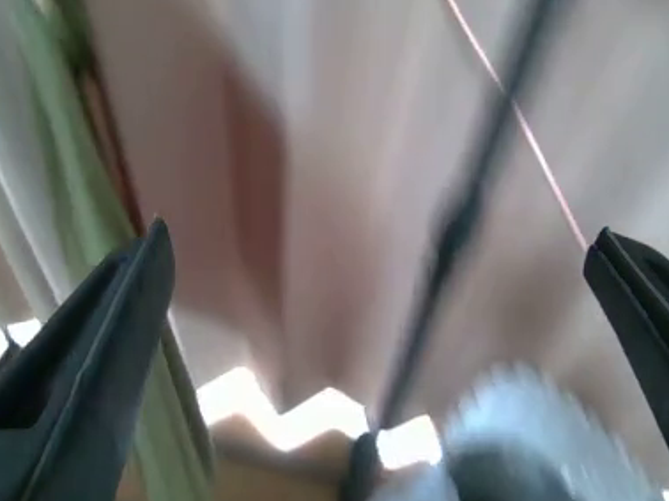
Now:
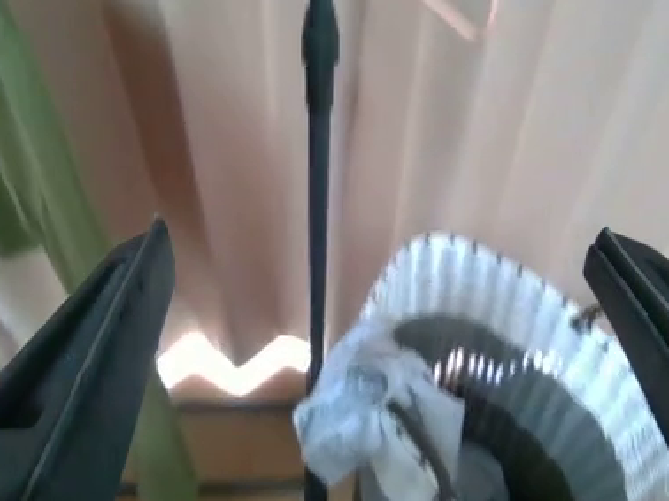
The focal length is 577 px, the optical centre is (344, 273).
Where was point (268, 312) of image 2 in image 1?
[326, 366]
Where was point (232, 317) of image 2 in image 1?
[290, 367]
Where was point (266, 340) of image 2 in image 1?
[315, 390]
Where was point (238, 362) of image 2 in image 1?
[282, 408]
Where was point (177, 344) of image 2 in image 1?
[225, 376]
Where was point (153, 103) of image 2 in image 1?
[256, 178]
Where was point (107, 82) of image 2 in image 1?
[213, 150]
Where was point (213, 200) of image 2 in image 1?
[296, 272]
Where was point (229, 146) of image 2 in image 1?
[325, 229]
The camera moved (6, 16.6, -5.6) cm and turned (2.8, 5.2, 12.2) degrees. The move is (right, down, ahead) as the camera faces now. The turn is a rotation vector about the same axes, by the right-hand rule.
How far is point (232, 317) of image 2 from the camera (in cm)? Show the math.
Match in image 1: (290, 367)
Lens distortion: small
Without the rotation = (290, 367) rotated by (-2.8, -5.2, -12.2) degrees = (261, 412)
Parallax in y = 412 - 317 = 95 px
Pixels from centre = 412 - 273 = 139 px
Depth = (focal length * move down - pixels from centre * move ahead) / parallax = (577 * 16.6 - 139 * (-5.6)) / 95 = (9578.2 - (-778.4)) / 95 = 10356.6 / 95 = 109.0 cm
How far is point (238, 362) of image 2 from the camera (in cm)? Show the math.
Match in image 1: (282, 408)
Lens distortion: small
Without the rotation = (282, 408) rotated by (-2.8, -5.2, -12.2) degrees = (262, 456)
Parallax in y = 456 - 362 = 94 px
Pixels from centre = 456 - 273 = 183 px
Depth = (focal length * move down - pixels from centre * move ahead) / parallax = (577 * 16.6 - 183 * (-5.6)) / 94 = (9578.2 - (-1024.8)) / 94 = 10603 / 94 = 112.8 cm
